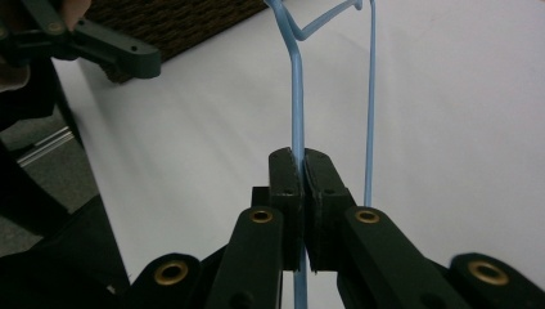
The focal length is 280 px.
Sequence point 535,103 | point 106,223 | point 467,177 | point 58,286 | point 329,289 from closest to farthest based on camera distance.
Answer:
point 329,289, point 467,177, point 535,103, point 58,286, point 106,223

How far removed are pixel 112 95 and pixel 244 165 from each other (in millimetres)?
204

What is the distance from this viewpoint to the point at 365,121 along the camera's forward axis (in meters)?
0.260

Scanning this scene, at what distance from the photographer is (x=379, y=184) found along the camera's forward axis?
225 mm

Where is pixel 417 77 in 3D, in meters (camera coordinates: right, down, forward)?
(0.144, -0.076, 0.277)

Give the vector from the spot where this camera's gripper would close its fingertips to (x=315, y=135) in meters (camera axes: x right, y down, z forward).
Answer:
(0.032, -0.024, 0.148)

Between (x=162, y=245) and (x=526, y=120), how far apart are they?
32.1 centimetres

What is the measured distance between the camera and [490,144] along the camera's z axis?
228 millimetres

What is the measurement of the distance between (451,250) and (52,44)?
27.8cm

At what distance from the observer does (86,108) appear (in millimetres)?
332

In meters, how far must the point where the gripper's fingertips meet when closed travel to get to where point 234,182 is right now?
0.143

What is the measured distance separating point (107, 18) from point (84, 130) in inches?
4.90

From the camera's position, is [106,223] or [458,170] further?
[106,223]

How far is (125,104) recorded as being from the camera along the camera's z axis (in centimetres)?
32.5

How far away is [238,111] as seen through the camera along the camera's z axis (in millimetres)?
291

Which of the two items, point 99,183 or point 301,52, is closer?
point 99,183

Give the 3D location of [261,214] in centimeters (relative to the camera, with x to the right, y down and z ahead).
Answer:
(-0.3, 1.5, 7.2)

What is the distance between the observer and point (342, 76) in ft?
0.963

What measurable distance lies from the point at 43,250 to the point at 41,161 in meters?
1.094

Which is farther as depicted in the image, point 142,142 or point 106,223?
point 106,223

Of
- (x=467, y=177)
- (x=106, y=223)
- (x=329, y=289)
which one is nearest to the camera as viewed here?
(x=329, y=289)

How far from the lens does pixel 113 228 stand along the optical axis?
0.243 m

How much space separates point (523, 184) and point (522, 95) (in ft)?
0.299

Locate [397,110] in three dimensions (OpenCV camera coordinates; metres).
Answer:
(0.118, -0.041, 0.260)

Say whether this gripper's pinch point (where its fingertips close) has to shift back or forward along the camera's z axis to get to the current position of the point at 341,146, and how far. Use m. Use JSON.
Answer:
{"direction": "forward", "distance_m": 0.138}

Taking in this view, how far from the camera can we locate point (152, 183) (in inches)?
10.29

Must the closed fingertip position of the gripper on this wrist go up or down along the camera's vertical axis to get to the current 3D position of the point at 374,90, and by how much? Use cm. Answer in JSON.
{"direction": "up", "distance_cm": 6.9}
